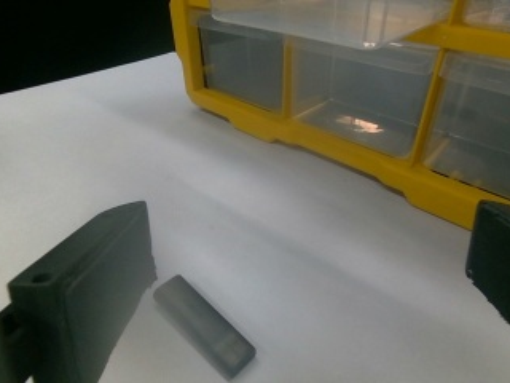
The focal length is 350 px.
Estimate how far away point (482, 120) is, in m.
0.210
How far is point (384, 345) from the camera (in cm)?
16.7
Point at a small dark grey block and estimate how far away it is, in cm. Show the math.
Pixel: (223, 347)
Opposite edges: (189, 339), (216, 312)
Size in pixels = √((216 - 189)² + (339 - 312)²) = 38 px
Physical size ≈ 1.8 cm
Depth = focal length × physical size / size in pixels = 350 × 1.8 / 38 = 16.6 cm
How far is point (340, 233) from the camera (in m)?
0.228
